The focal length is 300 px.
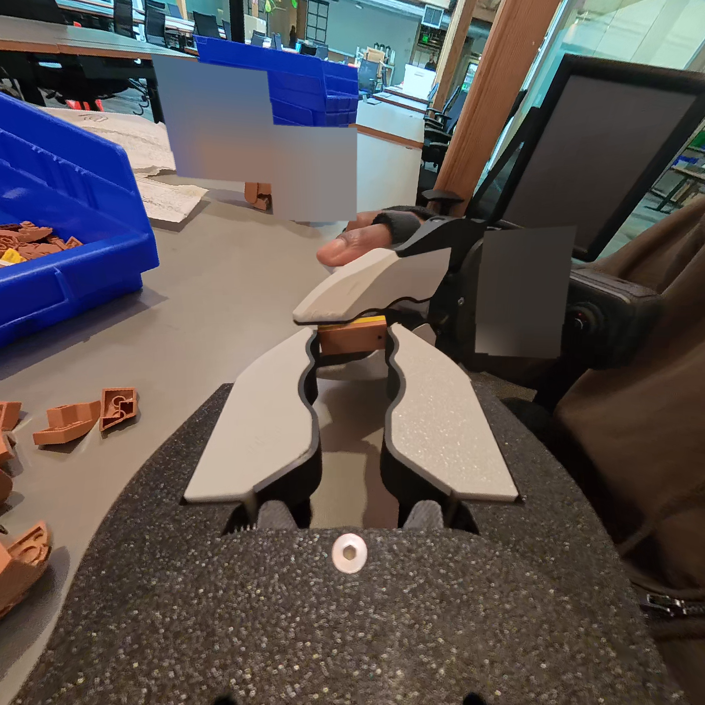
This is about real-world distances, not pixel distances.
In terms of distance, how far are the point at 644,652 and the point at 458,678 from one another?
0.095 ft

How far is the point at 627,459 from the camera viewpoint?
0.220 metres

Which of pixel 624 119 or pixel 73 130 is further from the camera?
pixel 624 119

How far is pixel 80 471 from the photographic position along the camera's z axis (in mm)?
149

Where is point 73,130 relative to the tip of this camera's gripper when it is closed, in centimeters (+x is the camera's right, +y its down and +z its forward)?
(-18.4, -13.8, 5.2)

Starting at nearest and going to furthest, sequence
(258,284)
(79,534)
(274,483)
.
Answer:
(274,483) → (79,534) → (258,284)

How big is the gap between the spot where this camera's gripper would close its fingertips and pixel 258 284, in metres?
0.180

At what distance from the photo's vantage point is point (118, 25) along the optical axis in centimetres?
360.4

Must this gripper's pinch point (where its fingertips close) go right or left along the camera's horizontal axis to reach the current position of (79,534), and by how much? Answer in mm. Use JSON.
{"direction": "left", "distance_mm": 121}

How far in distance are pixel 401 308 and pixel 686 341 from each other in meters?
0.220

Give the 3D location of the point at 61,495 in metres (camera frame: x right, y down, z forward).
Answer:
(-0.138, 0.068, 0.140)

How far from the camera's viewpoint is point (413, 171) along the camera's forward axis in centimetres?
105.5

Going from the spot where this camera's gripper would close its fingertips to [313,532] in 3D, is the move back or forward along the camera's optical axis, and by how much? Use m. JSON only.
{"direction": "back", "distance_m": 0.091}

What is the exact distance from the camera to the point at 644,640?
4.3 centimetres

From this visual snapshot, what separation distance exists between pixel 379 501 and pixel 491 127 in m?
1.654

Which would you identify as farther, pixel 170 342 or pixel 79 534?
pixel 170 342

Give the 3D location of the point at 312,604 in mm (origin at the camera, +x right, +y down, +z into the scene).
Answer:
(-6, 37, 44)

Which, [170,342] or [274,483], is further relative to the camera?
[170,342]

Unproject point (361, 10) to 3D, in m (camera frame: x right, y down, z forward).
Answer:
(0.154, -5.642, 4.879)

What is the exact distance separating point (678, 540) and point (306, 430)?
250 millimetres

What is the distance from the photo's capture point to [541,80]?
395.2 cm

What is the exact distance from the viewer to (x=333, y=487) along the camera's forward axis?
0.554ft

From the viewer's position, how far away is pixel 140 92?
11.619 feet

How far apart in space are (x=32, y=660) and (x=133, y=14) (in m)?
6.087

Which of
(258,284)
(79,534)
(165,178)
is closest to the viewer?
(79,534)

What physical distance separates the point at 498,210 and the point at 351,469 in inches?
30.14

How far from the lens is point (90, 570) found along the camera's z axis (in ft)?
0.168
